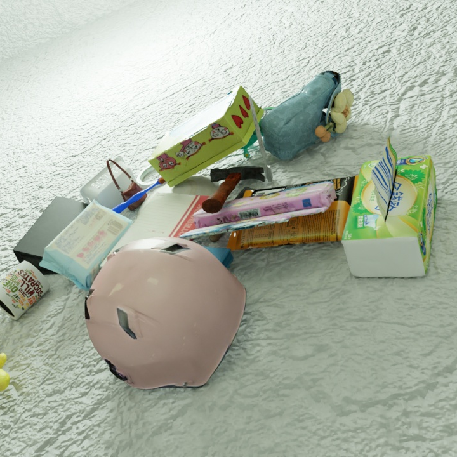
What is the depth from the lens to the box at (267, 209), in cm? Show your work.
Edges: (194, 221), (336, 195)
Real span across the view: about 22.9 cm
Apparent span = sqrt((336 - 194)^2 + (221 - 195)^2) = 144 px
Focal length: about 580 px
Depth = focal length * real span / apparent span = 580 * 22.9 / 144 = 92.2 cm
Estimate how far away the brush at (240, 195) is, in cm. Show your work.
Edges: (249, 188), (212, 242)
Real span across the view: about 12.3 cm
Apparent span = sqrt((249 - 212)^2 + (242 - 188)^2) = 65 px
Depth = focal length * real span / apparent span = 580 * 12.3 / 65 = 109.8 cm
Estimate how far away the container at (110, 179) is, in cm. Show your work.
Edges: (86, 202), (128, 167)
Real span across the view: about 12.3 cm
Apparent span = sqrt((128 - 86)^2 + (202 - 167)^2) = 55 px
Depth = focal length * real span / apparent span = 580 * 12.3 / 55 = 129.7 cm
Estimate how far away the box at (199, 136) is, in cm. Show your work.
Edges: (157, 171), (258, 105)
Real span across the view: about 23.9 cm
Apparent span = sqrt((258 - 157)^2 + (171 - 105)^2) = 121 px
Depth = focal length * real span / apparent span = 580 * 23.9 / 121 = 114.6 cm
